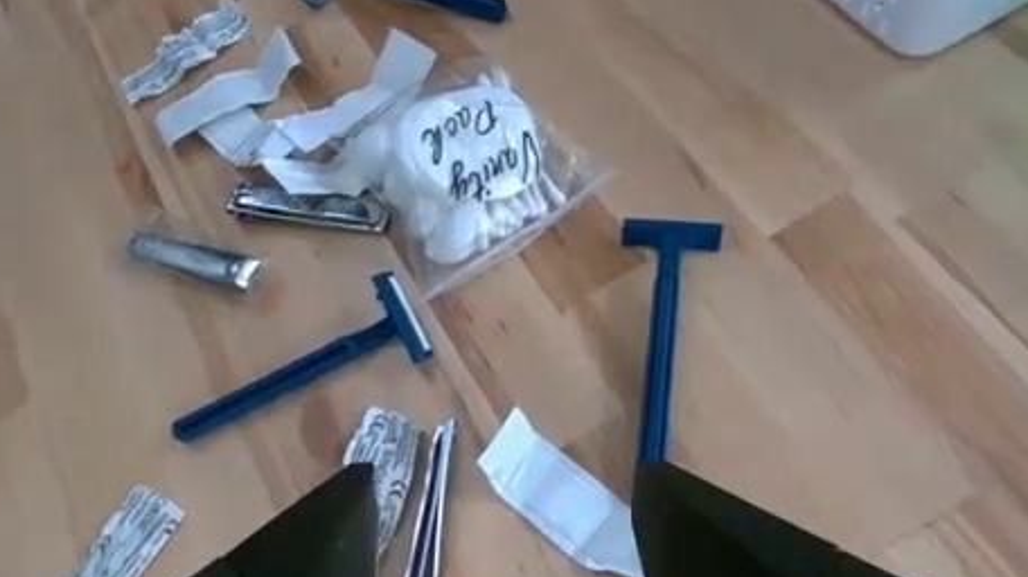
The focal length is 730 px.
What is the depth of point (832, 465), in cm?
25.8
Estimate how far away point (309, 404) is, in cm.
30.9
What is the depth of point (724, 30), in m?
0.339
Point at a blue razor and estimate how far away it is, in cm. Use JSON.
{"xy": [400, 325], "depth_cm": 29.9}
